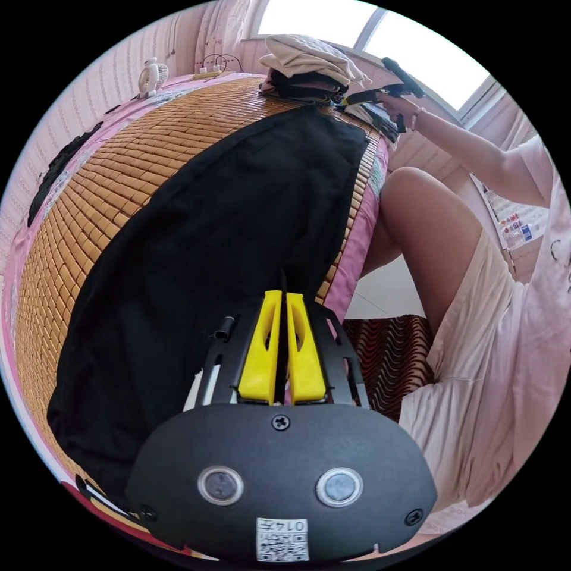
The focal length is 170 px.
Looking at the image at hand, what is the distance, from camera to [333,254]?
0.882 feet

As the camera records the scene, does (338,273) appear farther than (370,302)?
No

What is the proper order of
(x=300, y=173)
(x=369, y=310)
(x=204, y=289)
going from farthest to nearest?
(x=369, y=310) > (x=300, y=173) > (x=204, y=289)

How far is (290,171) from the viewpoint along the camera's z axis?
279mm

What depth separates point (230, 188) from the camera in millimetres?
242

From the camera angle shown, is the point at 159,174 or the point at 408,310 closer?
the point at 159,174

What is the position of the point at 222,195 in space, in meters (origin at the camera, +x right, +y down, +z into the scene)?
(-0.107, -0.157, 0.236)

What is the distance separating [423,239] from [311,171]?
291mm

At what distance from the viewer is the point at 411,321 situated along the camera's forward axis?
34.8cm

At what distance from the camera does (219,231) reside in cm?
23.2

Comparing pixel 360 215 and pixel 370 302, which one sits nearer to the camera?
pixel 360 215

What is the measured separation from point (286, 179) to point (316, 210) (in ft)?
0.283

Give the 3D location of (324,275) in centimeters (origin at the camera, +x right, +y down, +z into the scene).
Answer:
(5.8, -2.6, 26.2)

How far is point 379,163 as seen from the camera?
0.432 meters

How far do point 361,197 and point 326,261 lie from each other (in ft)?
0.722

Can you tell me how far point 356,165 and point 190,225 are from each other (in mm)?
426

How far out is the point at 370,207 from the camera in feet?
1.190

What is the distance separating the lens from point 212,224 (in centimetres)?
22.7

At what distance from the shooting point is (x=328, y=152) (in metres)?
0.314

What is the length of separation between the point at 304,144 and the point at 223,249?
32.3cm

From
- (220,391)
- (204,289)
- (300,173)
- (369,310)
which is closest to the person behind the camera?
(220,391)

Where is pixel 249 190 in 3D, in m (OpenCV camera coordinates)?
(-0.065, -0.170, 0.248)

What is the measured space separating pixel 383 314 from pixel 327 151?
40.78 inches
